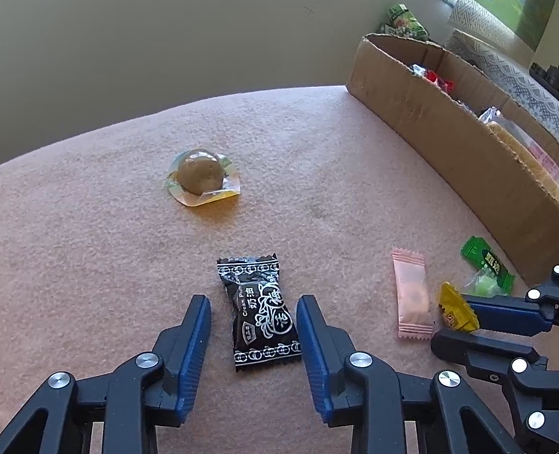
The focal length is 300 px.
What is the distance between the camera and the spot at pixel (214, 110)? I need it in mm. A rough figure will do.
210 millimeters
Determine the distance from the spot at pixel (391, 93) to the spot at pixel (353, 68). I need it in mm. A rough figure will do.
52 millimeters
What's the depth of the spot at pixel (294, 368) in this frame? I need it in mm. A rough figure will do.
114 millimeters
